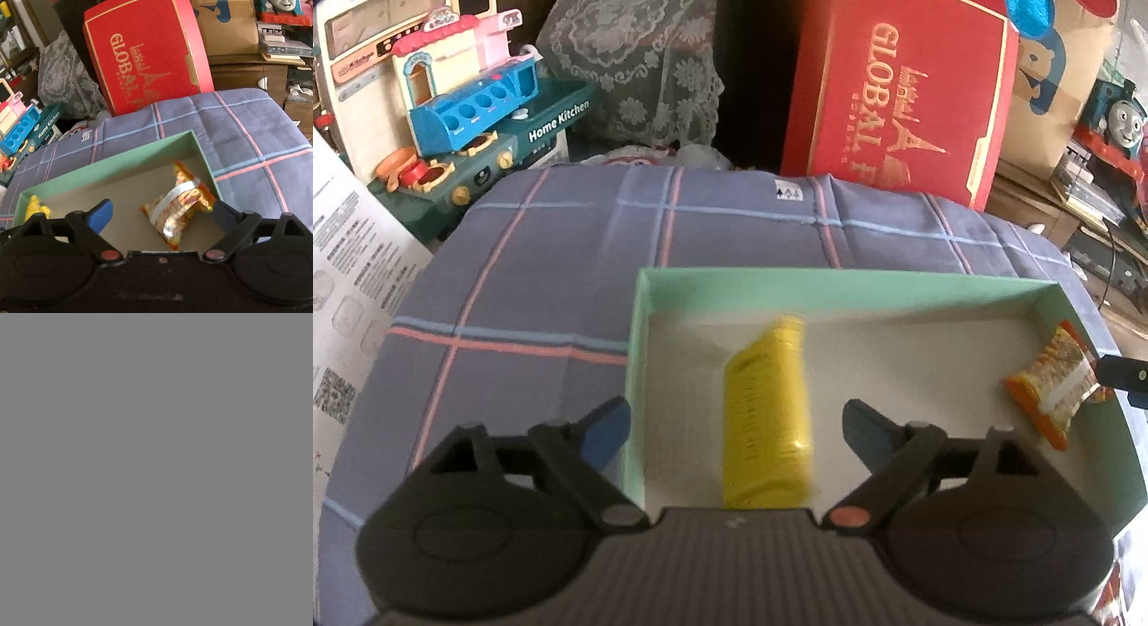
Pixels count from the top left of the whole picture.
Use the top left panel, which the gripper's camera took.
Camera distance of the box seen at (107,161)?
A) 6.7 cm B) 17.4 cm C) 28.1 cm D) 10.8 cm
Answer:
C) 28.1 cm
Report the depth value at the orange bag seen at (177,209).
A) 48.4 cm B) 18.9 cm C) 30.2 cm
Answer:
B) 18.9 cm
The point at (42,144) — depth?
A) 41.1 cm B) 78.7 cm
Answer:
B) 78.7 cm
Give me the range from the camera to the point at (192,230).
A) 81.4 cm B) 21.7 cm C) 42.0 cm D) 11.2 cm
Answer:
B) 21.7 cm
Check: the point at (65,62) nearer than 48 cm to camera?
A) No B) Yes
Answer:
A) No
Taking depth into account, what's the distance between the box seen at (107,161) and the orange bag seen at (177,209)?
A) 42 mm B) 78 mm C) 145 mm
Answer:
C) 145 mm
